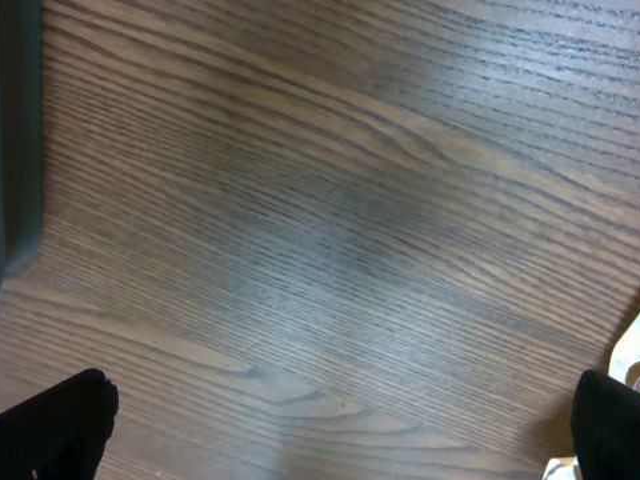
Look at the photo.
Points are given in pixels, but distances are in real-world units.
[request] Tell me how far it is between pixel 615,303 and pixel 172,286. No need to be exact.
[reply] 22 centimeters
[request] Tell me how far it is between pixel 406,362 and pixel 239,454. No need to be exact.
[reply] 13 centimeters
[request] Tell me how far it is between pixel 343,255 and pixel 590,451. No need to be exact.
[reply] 14 centimeters
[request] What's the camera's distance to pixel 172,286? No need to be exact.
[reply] 24 centimeters
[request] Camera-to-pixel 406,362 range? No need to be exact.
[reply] 23 centimeters
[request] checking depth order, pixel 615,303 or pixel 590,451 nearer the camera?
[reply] pixel 590,451
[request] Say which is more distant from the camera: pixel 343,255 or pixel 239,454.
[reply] pixel 239,454
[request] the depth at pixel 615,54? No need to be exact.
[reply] 16 centimeters
